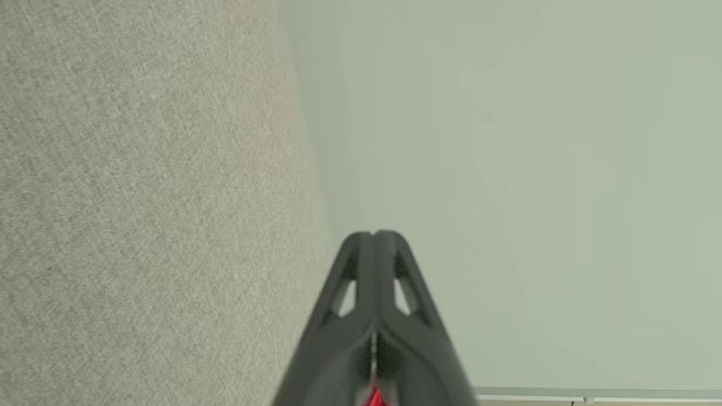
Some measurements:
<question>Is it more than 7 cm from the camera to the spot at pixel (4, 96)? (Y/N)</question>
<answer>Y</answer>
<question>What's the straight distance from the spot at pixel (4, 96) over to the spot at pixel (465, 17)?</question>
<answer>60.1 cm</answer>
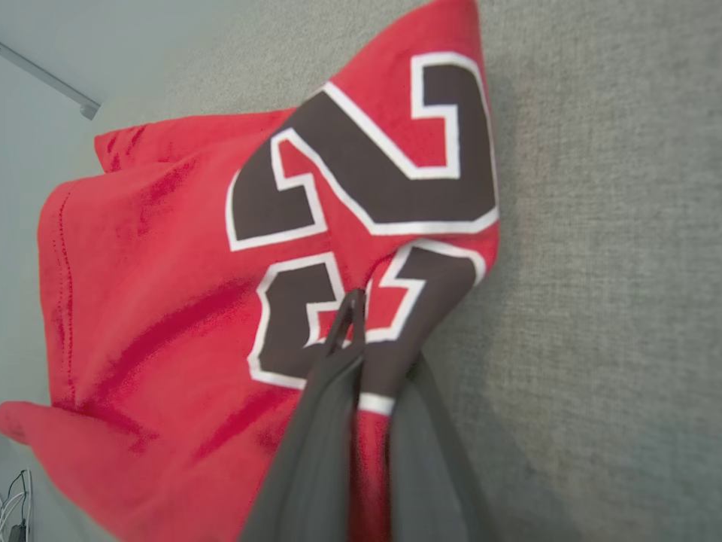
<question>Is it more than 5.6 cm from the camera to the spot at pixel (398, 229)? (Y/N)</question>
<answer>Y</answer>
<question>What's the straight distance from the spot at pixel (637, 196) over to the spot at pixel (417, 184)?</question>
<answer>5.4 cm</answer>
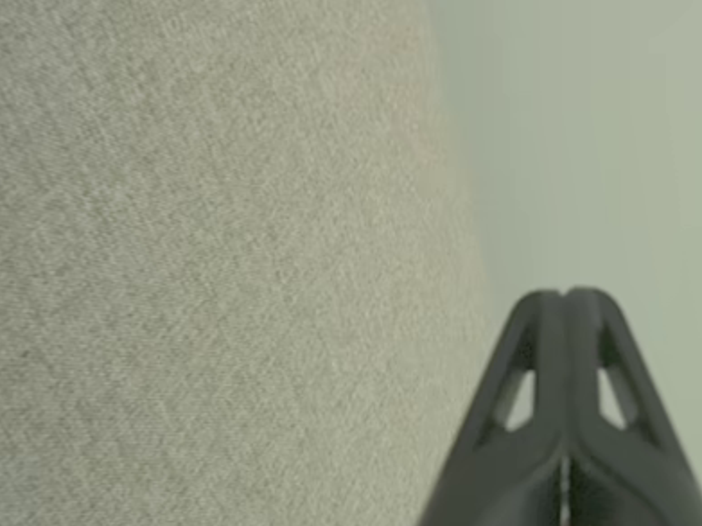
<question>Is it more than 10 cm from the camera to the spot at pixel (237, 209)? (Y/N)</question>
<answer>Y</answer>
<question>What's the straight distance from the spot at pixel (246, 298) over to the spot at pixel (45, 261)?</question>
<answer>6.5 cm</answer>
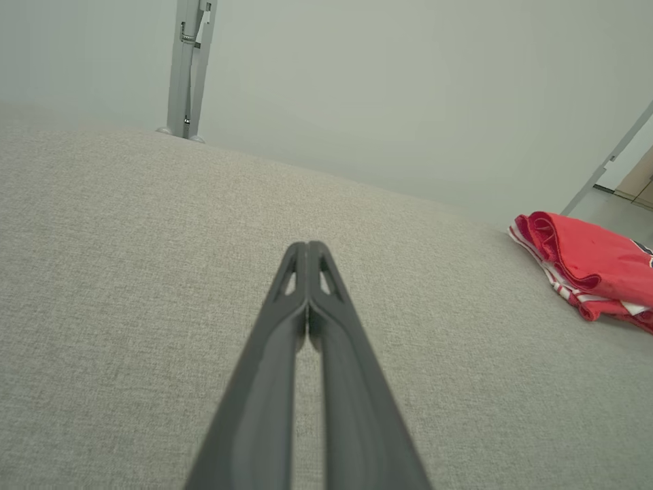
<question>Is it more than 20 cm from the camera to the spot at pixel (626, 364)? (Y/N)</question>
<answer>Y</answer>
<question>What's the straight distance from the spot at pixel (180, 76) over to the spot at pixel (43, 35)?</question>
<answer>23.3 cm</answer>
